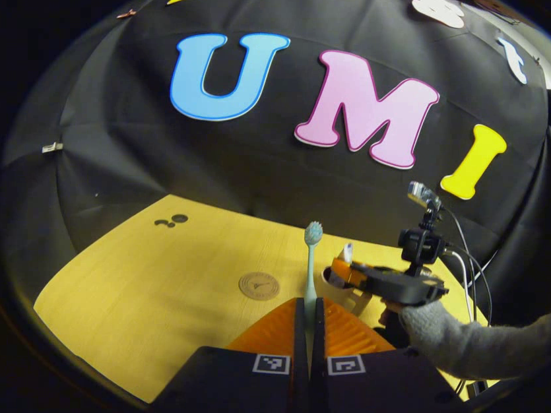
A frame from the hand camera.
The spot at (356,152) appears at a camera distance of 21 inches.
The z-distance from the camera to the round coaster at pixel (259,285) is 18 inches.
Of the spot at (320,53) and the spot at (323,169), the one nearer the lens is the spot at (320,53).
